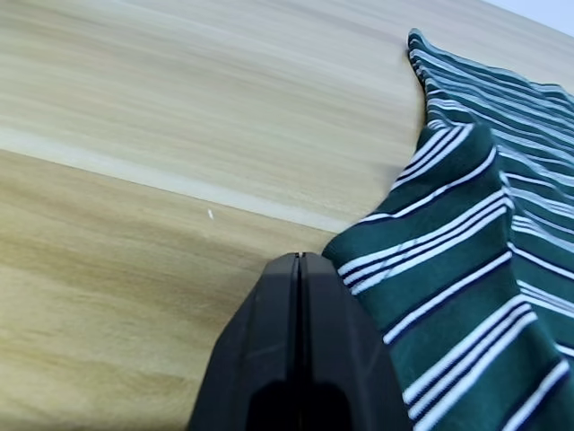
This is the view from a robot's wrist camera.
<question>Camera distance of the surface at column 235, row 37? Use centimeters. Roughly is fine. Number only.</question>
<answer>20</answer>
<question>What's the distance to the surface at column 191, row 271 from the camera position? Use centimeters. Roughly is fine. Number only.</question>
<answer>9</answer>
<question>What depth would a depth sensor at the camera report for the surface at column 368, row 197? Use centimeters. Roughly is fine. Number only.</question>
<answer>13</answer>
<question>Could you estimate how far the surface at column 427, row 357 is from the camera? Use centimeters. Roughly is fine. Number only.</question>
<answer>8</answer>
